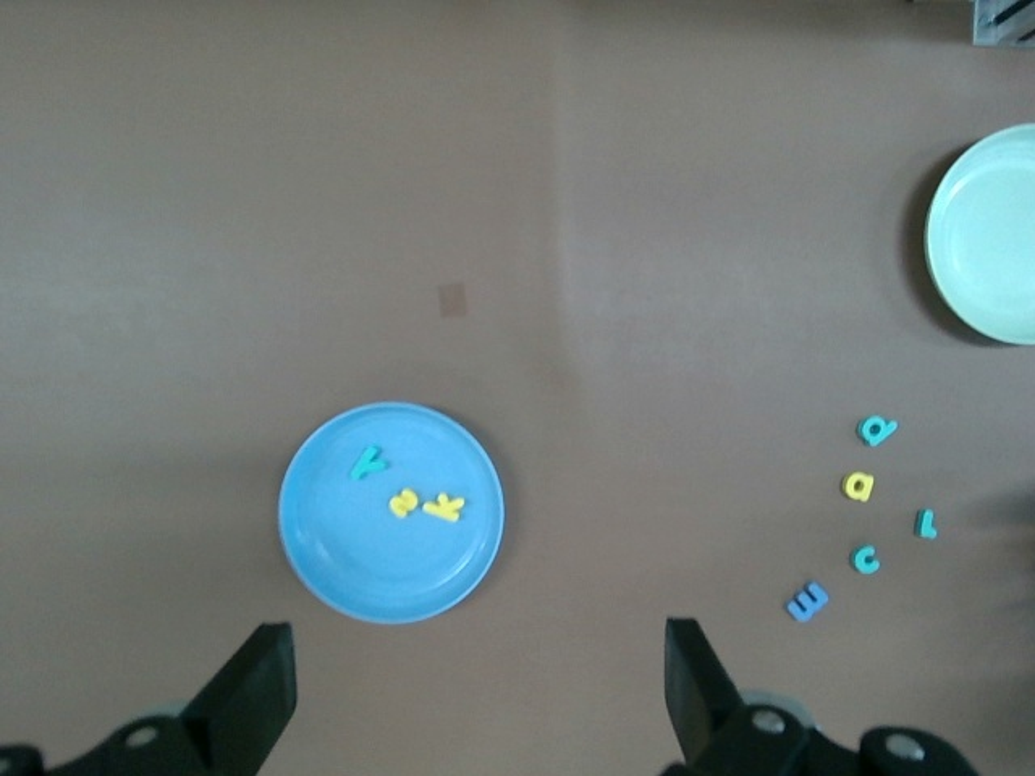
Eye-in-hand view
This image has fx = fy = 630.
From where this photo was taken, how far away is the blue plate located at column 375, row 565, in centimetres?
Close to 57.7 cm.
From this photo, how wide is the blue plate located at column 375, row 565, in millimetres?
Looks like 198 mm.
